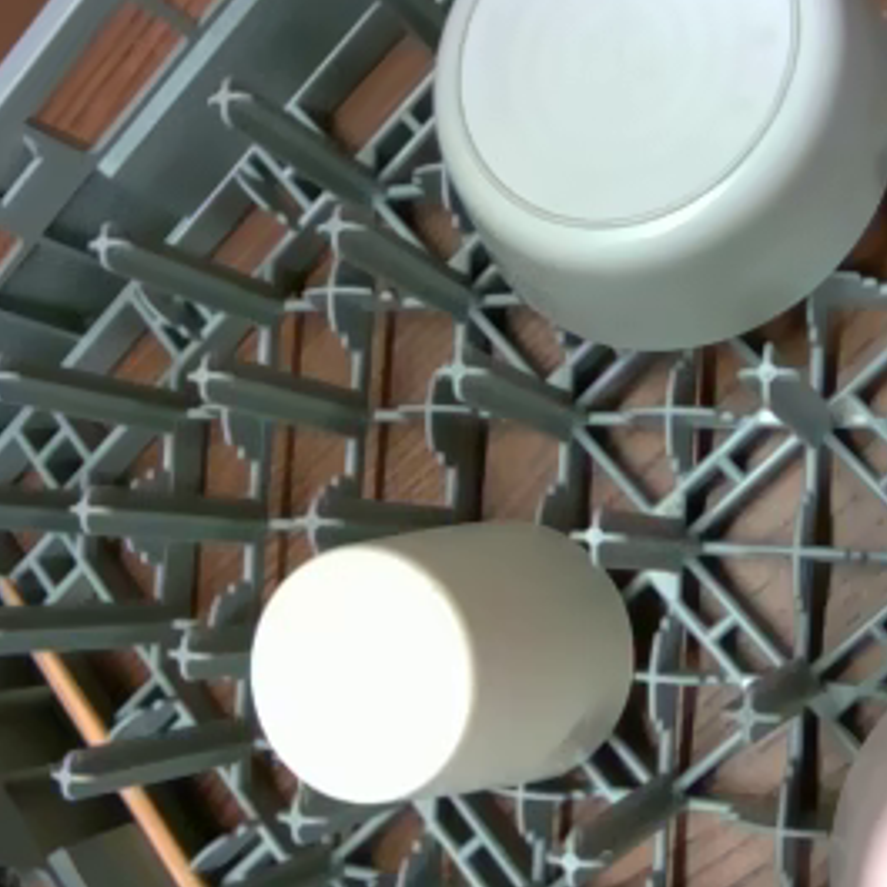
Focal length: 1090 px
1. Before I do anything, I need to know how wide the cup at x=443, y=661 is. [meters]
Roughly 0.060 m.
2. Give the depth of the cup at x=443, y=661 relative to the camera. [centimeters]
Roughly 23.1 cm.
